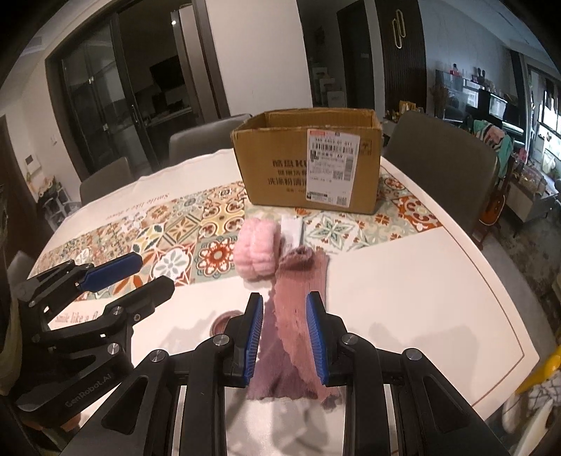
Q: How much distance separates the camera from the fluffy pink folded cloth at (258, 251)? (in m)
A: 0.257m
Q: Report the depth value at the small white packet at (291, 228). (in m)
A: 0.336m
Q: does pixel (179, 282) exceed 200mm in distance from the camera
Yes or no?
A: yes
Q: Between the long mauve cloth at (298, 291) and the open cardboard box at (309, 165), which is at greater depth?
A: the open cardboard box
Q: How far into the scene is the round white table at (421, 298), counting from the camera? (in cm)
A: 22.3cm
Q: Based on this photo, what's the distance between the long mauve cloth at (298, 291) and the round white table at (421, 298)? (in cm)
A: 15.7cm
